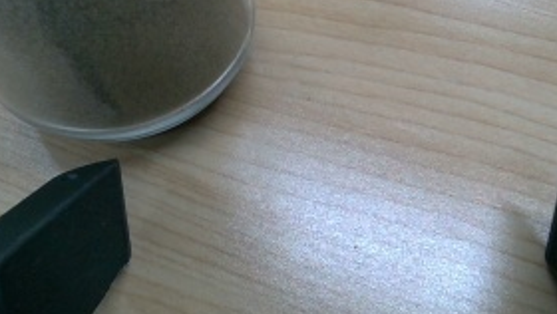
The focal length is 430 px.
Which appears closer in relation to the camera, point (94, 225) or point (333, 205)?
point (94, 225)

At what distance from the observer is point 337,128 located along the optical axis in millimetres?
131

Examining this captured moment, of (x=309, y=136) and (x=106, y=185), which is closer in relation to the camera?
(x=106, y=185)

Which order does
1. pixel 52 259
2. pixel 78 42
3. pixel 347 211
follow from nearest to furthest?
1. pixel 52 259
2. pixel 78 42
3. pixel 347 211

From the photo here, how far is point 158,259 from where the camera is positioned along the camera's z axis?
4.53 inches

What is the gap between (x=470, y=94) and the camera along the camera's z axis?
0.134m

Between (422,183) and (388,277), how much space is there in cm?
2.9

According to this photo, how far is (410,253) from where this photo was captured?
0.113 meters

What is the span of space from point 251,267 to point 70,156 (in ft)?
0.209

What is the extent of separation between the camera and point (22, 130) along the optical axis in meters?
0.134

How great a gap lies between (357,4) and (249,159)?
7.1 cm

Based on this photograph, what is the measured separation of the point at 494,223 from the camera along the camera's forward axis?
0.379 ft

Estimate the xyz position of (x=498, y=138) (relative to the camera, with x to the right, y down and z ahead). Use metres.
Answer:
(0.066, -0.006, 0.127)

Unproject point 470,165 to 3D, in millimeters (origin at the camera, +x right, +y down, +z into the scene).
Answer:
(56, 3, 123)

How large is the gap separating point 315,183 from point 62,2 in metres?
0.075

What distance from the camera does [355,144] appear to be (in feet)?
0.420

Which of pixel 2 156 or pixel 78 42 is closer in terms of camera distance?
pixel 78 42

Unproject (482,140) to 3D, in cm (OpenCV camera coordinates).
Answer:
(6.1, -0.5, 12.7)

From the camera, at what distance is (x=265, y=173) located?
0.125 m

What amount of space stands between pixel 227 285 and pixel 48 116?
2.45 inches

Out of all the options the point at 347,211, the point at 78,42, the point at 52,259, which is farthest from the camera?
the point at 347,211

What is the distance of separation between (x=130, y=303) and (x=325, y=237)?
0.171 ft

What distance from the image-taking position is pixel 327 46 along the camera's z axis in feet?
0.475
